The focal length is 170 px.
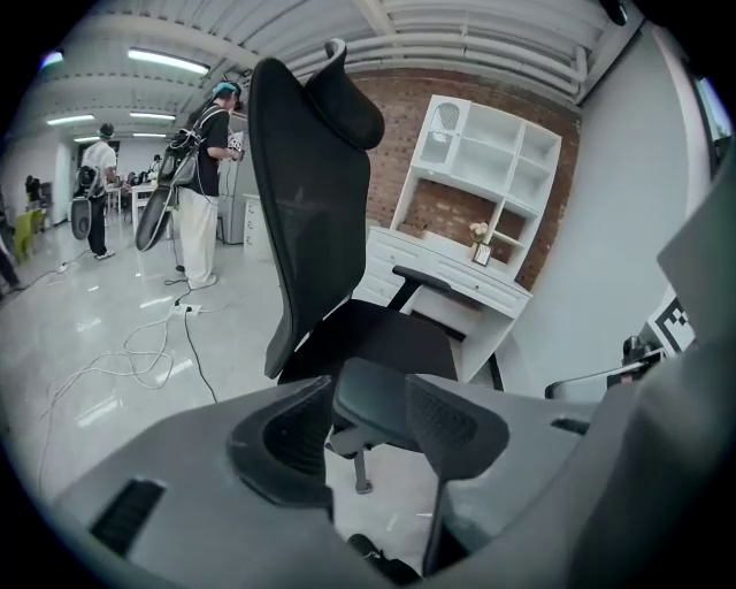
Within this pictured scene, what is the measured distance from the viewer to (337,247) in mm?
407

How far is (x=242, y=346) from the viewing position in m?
0.815

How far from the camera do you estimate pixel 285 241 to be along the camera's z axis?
0.243m

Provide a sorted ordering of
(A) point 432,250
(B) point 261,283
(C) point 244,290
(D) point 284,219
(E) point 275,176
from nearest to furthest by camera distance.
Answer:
(E) point 275,176
(D) point 284,219
(A) point 432,250
(C) point 244,290
(B) point 261,283

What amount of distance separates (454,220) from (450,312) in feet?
2.735

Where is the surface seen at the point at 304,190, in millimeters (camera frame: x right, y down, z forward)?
(-113, -174, 263)

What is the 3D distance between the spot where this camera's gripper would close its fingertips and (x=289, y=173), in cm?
29.2

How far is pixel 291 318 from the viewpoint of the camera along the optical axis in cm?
27.4

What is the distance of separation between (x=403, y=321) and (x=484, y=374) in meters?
1.130

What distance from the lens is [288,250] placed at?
250mm

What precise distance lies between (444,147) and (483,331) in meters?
1.371

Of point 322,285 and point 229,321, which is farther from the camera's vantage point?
point 229,321

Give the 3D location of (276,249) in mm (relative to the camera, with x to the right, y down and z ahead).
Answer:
(-137, -62, 232)

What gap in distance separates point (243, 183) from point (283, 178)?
240.1cm

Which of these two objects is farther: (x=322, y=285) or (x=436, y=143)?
(x=436, y=143)

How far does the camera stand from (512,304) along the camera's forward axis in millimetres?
779

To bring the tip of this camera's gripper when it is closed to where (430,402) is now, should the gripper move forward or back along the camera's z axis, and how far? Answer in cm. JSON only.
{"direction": "back", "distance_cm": 2.3}

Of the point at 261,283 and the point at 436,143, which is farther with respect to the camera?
the point at 261,283

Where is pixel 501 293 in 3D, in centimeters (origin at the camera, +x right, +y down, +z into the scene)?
(69.3, 1.2, 79.0)

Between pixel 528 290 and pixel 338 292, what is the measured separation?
65.31 inches

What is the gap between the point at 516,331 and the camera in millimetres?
1165

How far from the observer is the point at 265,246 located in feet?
5.857

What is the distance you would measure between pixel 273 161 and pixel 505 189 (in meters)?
1.353

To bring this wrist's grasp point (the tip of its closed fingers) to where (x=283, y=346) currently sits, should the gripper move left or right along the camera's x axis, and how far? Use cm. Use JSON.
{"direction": "left", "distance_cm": 16.4}

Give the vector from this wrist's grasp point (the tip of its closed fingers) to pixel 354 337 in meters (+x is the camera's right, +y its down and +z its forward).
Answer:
(-0.055, 0.086, 0.406)

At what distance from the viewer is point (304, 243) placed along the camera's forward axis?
0.289 m

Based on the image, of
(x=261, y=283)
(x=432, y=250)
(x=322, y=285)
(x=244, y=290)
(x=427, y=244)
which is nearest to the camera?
(x=322, y=285)
